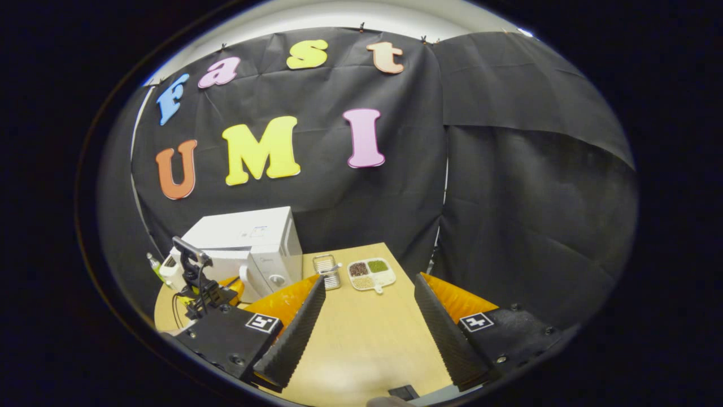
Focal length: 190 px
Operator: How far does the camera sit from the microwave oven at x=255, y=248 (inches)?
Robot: 15.5 inches.
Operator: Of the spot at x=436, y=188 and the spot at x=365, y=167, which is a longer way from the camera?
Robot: The spot at x=436, y=188.
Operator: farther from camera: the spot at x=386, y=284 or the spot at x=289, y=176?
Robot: The spot at x=289, y=176.
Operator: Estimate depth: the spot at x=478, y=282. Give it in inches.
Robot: 29.2 inches.
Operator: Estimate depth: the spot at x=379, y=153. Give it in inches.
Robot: 31.4 inches.
